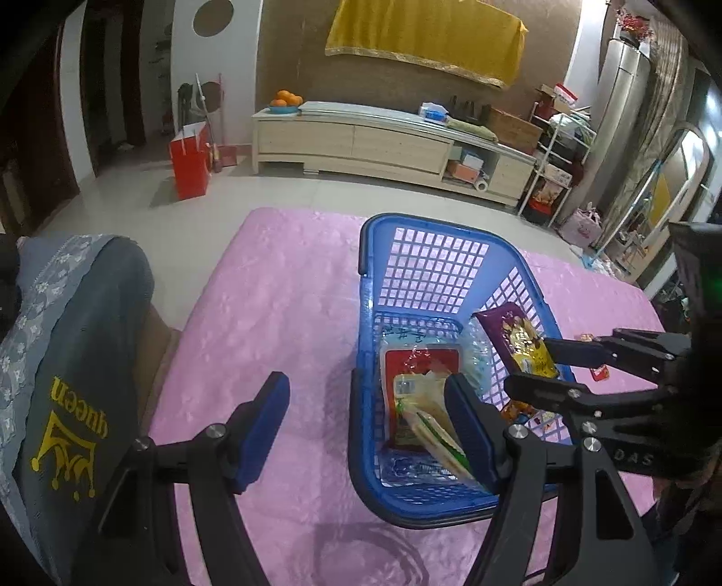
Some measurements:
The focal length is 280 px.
Compute the norm of the vector from the spot at 470,132 to the spot at 474,352. (Unit: cm) Return JSON.
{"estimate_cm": 155.1}

does the spot at 347,166 sit closer to the lens than the spot at 317,509 does
Return JSON.
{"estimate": false}

how far away is the spot at 289,266 from the camera in this shot
(Unit: cm) Return JSON.
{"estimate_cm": 37.9}

Please compare the spot at 503,350 and the spot at 447,228 and say which is nearer to the camera. Return JSON.
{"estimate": "spot at 503,350"}

How far does the camera sit from the spot at 474,352, in cm? Return JSON.
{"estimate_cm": 24.3}

How far is the spot at 317,509 away from the spot at 289,266, in cm? Return JSON.
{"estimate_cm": 30.6}

